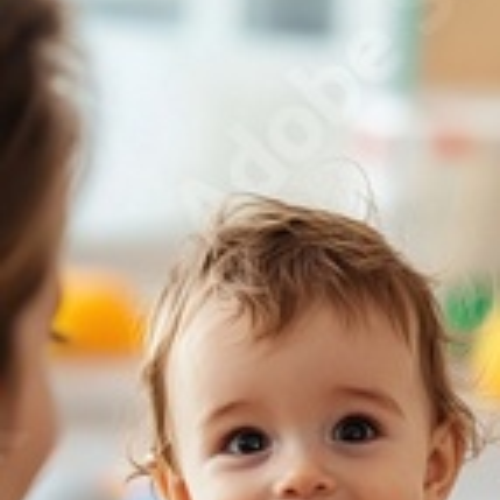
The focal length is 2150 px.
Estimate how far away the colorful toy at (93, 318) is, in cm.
716.1
